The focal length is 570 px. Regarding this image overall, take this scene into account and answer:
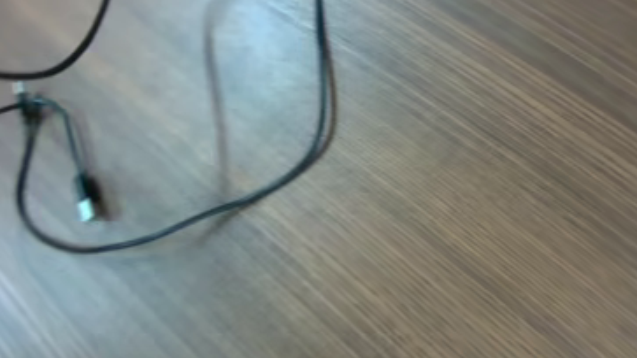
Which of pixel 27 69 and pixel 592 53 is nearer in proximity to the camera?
pixel 592 53

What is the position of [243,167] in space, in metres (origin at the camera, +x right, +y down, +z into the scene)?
(-0.043, -0.006, 0.323)

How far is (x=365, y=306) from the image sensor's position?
29.3 cm

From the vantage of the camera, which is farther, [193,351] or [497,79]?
[193,351]

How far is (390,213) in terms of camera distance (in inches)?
11.62

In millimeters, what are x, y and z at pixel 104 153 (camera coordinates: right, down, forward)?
(-133, -15, 353)

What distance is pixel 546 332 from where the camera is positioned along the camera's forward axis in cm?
26.6

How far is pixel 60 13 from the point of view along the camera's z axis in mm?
377

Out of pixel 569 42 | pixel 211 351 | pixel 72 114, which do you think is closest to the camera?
pixel 569 42

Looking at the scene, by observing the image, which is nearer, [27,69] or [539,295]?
[539,295]

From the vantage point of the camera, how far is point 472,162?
0.938 ft

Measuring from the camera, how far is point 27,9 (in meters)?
0.386

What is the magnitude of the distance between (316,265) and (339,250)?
1.5cm

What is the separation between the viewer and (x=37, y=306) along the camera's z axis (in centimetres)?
35.4

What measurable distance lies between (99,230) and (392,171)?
0.183 metres

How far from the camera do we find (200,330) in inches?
12.54

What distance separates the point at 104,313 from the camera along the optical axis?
339 mm

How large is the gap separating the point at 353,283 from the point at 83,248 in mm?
172

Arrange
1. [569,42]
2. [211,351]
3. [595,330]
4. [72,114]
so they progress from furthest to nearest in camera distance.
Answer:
1. [72,114]
2. [211,351]
3. [569,42]
4. [595,330]

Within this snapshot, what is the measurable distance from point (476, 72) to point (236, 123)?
135 millimetres

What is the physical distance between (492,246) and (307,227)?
9.6cm

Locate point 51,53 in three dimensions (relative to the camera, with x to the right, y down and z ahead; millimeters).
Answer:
(-175, -82, 375)

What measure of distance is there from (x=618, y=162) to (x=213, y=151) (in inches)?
8.33
